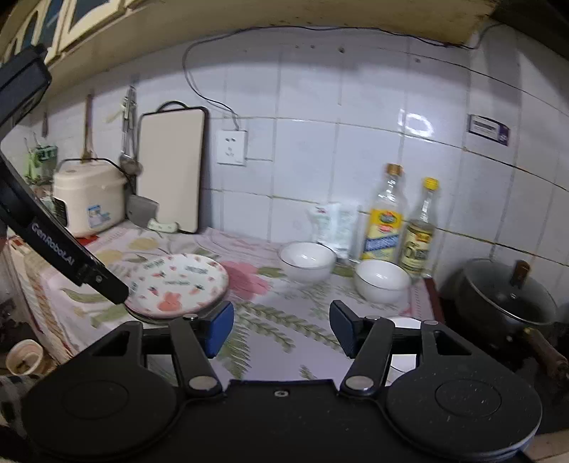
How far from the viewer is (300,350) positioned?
1.266 ft

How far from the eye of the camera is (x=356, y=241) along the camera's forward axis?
2.089 ft

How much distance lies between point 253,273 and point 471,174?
55.9 cm

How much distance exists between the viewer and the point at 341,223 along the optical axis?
616 mm

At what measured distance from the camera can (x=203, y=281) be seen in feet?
1.618

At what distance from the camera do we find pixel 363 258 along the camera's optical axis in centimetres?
59.7

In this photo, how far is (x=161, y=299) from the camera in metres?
0.434

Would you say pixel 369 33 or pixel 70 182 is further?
pixel 70 182

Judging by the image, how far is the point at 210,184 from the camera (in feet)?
2.403

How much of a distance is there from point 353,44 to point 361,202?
1.268 ft

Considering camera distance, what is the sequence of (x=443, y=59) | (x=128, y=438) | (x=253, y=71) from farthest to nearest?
1. (x=253, y=71)
2. (x=443, y=59)
3. (x=128, y=438)

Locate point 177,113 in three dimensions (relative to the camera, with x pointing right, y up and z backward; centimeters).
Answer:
(-29.6, 38.0, -65.7)

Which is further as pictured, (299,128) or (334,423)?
(299,128)

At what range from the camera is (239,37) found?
533 mm

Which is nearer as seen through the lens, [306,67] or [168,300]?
[168,300]

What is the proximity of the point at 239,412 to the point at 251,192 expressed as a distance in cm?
67.9

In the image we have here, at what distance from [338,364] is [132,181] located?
815mm

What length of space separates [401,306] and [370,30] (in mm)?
626

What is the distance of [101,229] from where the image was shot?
708mm

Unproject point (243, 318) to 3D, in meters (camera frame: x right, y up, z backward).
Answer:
(-0.065, -0.125, -0.446)

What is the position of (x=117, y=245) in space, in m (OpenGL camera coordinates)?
(-0.464, 0.003, -0.656)

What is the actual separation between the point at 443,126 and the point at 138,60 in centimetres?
93.7

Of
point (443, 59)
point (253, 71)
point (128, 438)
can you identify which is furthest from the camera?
point (253, 71)
